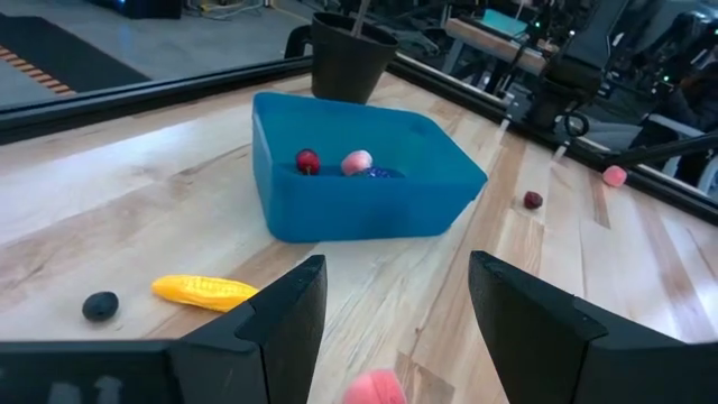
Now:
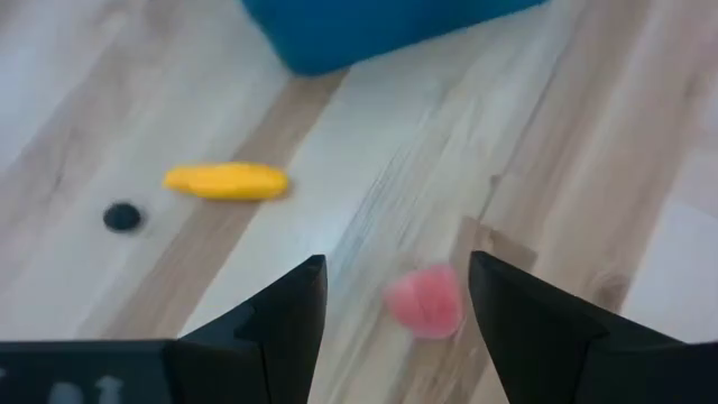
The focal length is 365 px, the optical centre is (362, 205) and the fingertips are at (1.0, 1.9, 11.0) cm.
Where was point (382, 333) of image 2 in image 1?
out of view
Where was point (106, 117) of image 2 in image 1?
[108, 234]
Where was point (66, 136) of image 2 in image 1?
[64, 240]
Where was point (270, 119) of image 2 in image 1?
[253, 262]
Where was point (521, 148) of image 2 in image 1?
[433, 314]
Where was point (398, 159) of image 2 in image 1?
[349, 306]
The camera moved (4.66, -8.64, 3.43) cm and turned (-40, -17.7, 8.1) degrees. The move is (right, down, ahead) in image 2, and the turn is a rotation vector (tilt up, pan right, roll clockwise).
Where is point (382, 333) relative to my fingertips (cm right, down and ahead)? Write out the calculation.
Same point in image 1: out of view, so can't triangulate
Depth by eye ≈ 17.2 cm
Right of the camera = (x − centre x) × depth / focal length = (382 − 362) × 17.2 / 365 = 0.9 cm
Down from the camera = (y − centre y) × depth / focal length = (333 − 205) × 17.2 / 365 = 6.0 cm
From the fingertips = (right, down, depth) − fingertips = (0.9, 6.0, 17.2) − (1.0, 1.9, 11.0) = (-0.1, 4.1, 6.2) cm
Between the fingers? no
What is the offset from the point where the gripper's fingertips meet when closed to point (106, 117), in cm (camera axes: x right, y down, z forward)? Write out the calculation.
Same point in image 1: (108, 234)
Lens distortion: small
With the camera's turn undone = (108, 234) rotated by (40, 17.7, -8.1) degrees = (213, -5)
Disparity in y = -5 − 117 = -122 px
Pixels from centre = -5 − 205 = -210 px
Depth = (focal length × move down − pixels from centre × move ahead) / disparity = (365 × (-8.64) − (-210) × 3.43) / (-122) = (-3153.6 − (-720.3)) / (-122) = -2433.3 / (-122) = 19.9 cm
Right of the camera ≈ -14.2 cm
Down from the camera ≈ -4.9 cm
From the fingertips = (right, down, depth) − fingertips = (-14.2, -4.9, 19.9) − (1.0, 1.9, 11.0) = (-15.2, -6.8, 8.9) cm
Between the fingers? no
